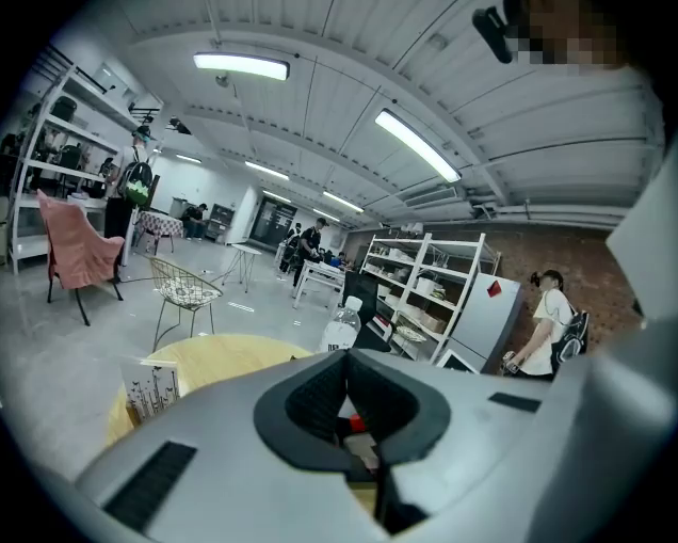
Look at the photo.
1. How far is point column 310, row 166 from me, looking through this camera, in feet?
Roughly 11.7 ft from the viewpoint.
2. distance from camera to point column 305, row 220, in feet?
Close to 16.8 ft.
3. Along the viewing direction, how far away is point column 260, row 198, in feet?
Depth: 15.4 ft.
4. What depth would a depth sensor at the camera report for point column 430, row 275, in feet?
Close to 9.4 ft.
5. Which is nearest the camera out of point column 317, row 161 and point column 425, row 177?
point column 425, row 177
